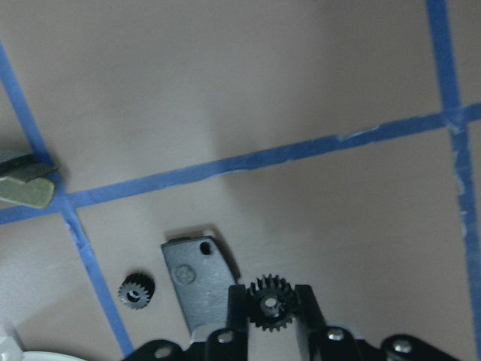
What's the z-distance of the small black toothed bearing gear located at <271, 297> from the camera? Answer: roughly 14.5 cm
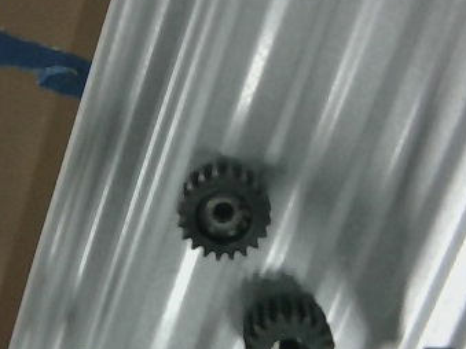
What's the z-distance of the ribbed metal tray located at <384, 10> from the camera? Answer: roughly 14.2 cm
